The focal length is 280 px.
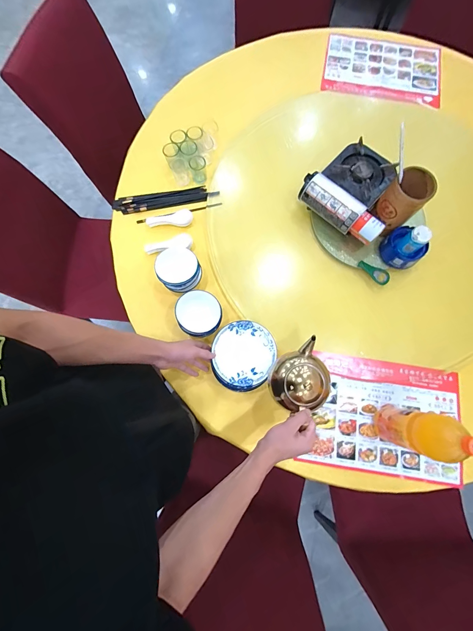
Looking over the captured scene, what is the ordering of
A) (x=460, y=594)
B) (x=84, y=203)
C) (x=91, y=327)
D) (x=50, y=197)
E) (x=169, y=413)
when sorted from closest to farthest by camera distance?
(x=91, y=327), (x=169, y=413), (x=460, y=594), (x=50, y=197), (x=84, y=203)

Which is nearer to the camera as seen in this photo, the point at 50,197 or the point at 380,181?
the point at 380,181

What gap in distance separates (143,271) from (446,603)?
46.36 inches

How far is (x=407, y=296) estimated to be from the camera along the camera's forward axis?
799mm

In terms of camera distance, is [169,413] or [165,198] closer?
[169,413]

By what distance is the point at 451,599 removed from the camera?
2.313 ft

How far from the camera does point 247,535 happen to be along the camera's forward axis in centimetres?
73.3

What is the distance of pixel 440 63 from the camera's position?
42.12 inches

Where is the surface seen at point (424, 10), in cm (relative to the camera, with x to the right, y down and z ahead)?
(86.1, -139.9, 127.9)

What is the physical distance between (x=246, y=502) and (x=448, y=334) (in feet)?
2.325

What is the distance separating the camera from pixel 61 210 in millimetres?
1005

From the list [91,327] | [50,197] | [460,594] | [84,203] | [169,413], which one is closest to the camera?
[91,327]

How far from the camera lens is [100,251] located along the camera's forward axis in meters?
1.069

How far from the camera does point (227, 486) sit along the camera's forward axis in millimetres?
483

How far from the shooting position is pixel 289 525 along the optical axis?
85.7 cm

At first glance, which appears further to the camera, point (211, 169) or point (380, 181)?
point (211, 169)

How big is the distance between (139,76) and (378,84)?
186.6cm

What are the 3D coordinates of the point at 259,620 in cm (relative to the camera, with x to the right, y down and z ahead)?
(4.6, 59.2, 54.1)

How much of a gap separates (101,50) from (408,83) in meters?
1.139

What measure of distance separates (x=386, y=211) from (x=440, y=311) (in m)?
0.325

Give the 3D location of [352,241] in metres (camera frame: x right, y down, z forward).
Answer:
(0.344, -0.221, 0.830)

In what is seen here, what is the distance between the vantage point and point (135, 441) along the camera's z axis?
43.8 cm

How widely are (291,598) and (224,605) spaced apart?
17.8 centimetres
